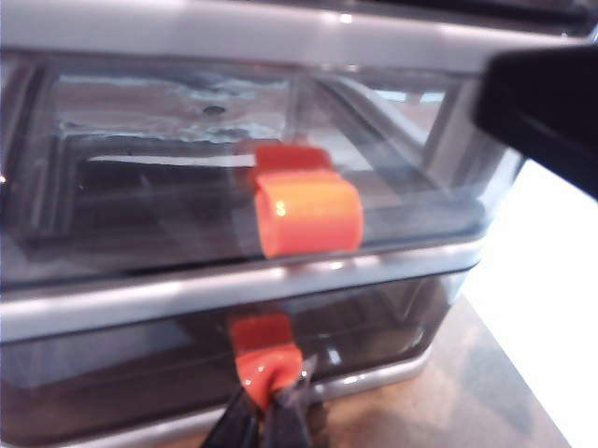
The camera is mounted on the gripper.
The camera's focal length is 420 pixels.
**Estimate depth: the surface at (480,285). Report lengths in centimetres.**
Maybe 33.1 cm.

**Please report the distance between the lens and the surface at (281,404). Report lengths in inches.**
It's about 3.4 in away.

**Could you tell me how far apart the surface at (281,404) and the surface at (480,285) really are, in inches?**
It's about 11.1 in.

